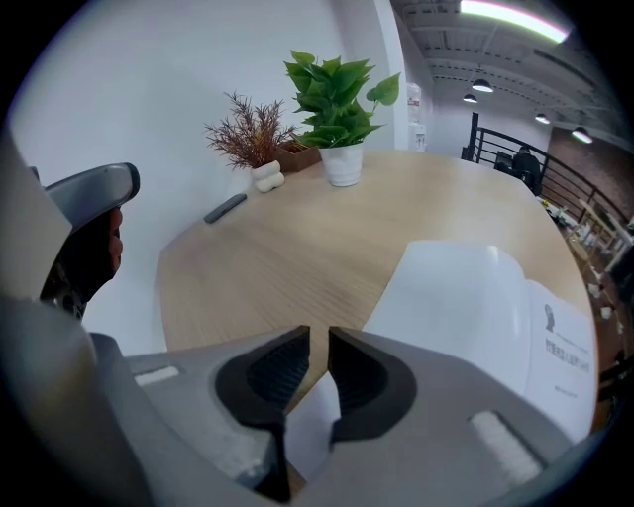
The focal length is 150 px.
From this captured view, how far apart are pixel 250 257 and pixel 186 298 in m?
0.135

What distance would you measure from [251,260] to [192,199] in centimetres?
43.1

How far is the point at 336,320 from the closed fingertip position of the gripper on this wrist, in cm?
4.3

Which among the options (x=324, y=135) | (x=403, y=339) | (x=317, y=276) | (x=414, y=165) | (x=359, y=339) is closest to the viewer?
(x=359, y=339)

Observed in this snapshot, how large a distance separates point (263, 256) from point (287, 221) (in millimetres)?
96

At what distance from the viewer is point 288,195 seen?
386 millimetres

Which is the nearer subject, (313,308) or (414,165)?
(313,308)

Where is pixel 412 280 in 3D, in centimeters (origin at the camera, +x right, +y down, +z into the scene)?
(10.3, 3.1, 14.7)

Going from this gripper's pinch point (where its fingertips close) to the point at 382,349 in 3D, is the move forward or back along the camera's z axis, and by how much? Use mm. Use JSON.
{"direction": "back", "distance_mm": 36}

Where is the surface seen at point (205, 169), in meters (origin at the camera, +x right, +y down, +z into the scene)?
(-0.399, -0.292, 0.409)

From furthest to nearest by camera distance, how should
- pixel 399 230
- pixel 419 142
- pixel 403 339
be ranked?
pixel 419 142 → pixel 399 230 → pixel 403 339

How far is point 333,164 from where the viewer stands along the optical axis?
0.314 meters

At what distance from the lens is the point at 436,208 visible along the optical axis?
0.754ft

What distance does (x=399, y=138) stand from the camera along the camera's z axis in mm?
1007

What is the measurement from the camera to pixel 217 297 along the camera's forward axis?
189mm

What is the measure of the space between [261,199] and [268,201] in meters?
0.049

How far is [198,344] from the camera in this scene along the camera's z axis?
14.0 centimetres

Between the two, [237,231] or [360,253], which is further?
[237,231]

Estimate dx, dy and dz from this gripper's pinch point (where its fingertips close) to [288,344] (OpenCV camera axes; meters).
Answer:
(-0.010, -0.002, -0.031)

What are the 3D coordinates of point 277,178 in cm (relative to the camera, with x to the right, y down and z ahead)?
(-13.2, -23.6, 43.7)

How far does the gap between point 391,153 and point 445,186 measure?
37.8cm

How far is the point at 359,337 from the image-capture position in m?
0.087

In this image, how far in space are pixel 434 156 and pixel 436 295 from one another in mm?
671

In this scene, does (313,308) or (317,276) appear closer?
(313,308)

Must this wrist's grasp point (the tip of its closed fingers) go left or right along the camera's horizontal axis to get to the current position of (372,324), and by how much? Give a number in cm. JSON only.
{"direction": "right", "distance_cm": 5.7}

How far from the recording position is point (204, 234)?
0.350m

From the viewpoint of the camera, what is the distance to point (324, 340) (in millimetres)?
127
